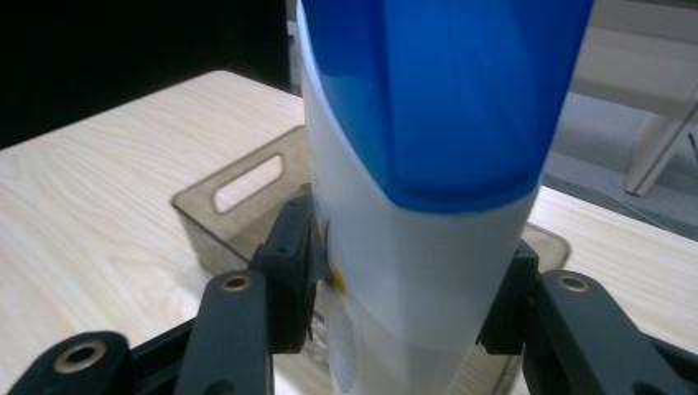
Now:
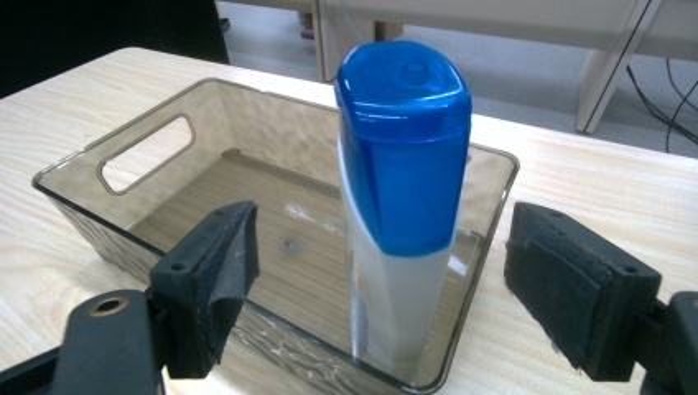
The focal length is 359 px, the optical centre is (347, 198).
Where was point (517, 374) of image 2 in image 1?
out of view
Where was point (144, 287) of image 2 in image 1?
hidden
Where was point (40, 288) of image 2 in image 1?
[151, 282]
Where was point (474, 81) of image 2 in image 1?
hidden
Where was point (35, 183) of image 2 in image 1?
[172, 202]
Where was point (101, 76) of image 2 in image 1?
[197, 96]
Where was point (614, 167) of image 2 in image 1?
[660, 254]
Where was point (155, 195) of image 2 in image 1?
[246, 217]
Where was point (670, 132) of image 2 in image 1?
out of view
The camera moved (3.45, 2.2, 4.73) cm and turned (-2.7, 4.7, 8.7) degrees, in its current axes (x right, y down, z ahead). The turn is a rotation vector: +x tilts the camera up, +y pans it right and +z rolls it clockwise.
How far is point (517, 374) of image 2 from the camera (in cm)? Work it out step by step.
Same point in image 1: out of view, so can't triangulate
Estimated depth ≈ 20.1 cm
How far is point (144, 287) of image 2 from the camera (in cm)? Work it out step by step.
Same point in image 1: hidden, so can't triangulate
Estimated depth ≈ 25.0 cm
